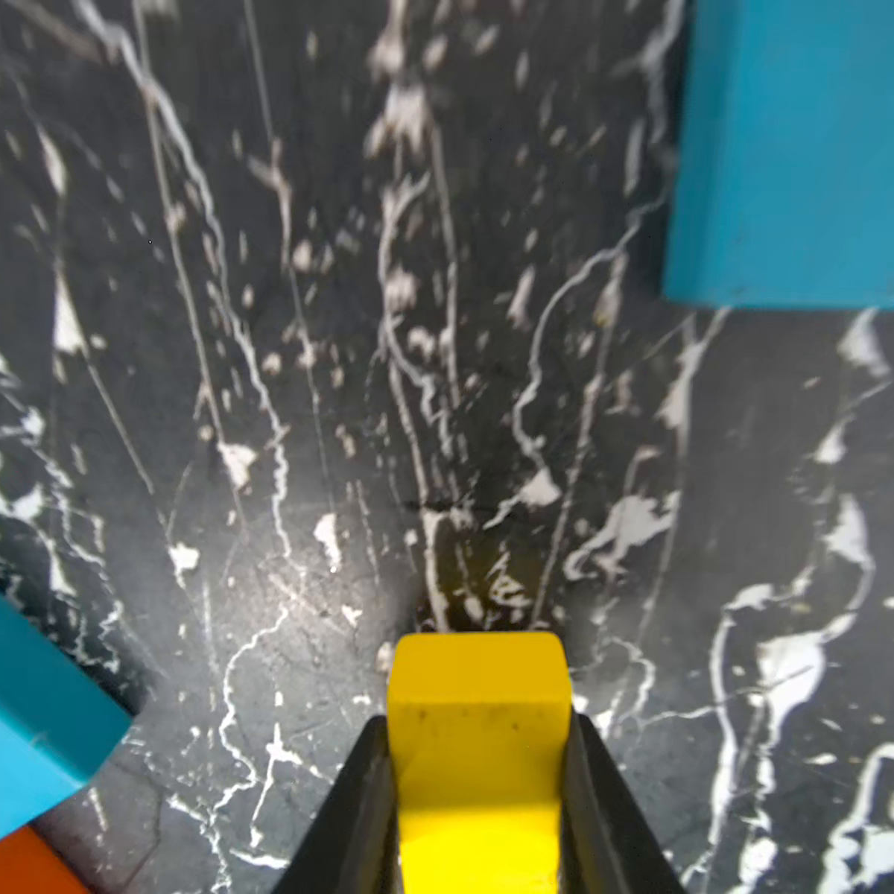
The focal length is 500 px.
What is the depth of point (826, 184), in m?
0.062
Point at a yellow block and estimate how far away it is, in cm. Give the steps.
Location: (477, 696)
Endpoints: (392, 762), (562, 762)
Span in pixels = 562 - 392 = 170 px
Actual span ≈ 2.8 cm
Depth = focal length · actual span / span in pixels = 500 · 2.8 / 170 = 8.2 cm
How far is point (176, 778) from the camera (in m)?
0.111
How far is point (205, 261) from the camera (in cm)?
7.7
